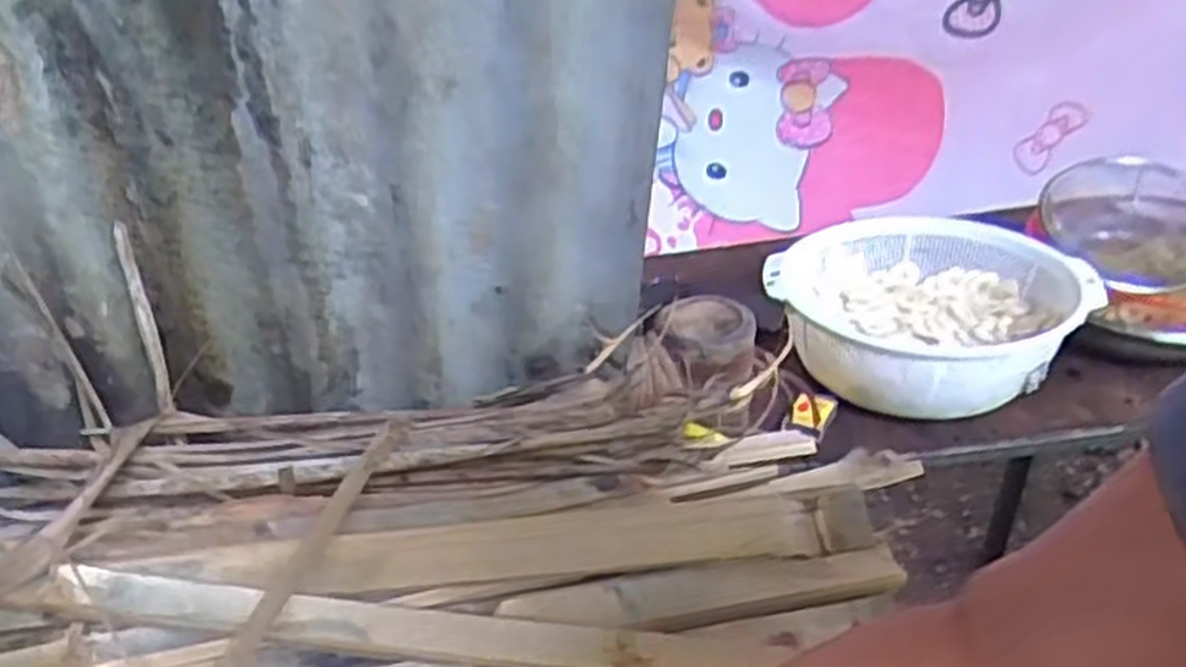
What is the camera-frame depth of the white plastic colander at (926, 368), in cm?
98.2
